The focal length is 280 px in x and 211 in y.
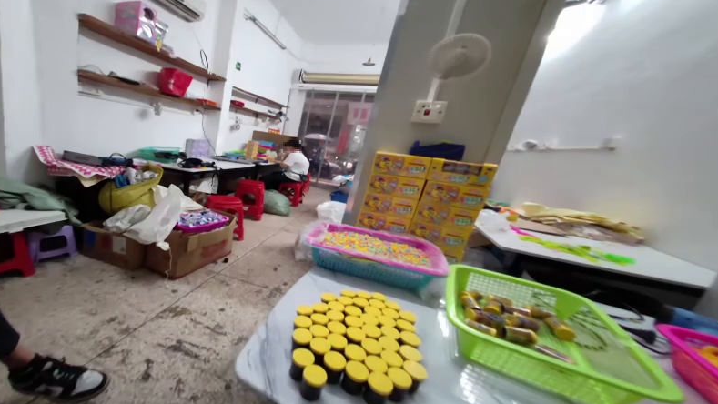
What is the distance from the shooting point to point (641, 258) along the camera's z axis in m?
1.82

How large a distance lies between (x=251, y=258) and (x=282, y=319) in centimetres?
161.9

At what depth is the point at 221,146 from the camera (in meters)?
3.20

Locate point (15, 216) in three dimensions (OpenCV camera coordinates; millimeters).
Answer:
(-1621, 117, 962)

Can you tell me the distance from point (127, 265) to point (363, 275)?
5.616 ft

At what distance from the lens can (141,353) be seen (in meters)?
1.06

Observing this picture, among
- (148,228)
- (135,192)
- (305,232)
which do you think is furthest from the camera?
(135,192)

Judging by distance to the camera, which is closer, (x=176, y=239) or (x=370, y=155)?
(x=370, y=155)

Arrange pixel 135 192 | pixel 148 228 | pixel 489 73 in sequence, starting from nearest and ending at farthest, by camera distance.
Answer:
pixel 489 73
pixel 148 228
pixel 135 192

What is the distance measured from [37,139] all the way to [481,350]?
94.01 inches

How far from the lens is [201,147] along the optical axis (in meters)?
2.92

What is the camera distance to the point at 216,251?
176.1 centimetres

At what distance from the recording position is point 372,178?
99.6 centimetres

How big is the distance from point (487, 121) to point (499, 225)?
3.366ft

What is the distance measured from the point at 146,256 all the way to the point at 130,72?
1.83 m

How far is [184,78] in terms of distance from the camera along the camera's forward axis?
2056mm

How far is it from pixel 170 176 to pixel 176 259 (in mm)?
915

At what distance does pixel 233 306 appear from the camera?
4.863ft

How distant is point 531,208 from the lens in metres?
2.35

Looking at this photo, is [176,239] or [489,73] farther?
[176,239]

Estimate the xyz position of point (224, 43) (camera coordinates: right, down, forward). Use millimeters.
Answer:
(-1306, -2122, 2450)

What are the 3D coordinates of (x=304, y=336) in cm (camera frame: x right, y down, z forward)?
(-9.3, 28.8, 48.3)
